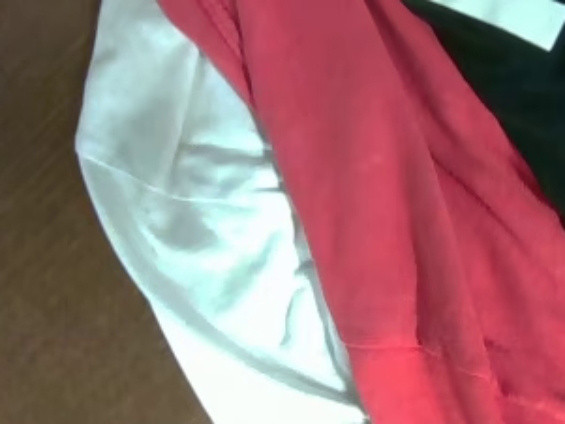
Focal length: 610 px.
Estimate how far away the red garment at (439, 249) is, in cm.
22.1
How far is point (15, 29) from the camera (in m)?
0.24
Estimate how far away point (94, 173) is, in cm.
23.2
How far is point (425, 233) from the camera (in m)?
0.21
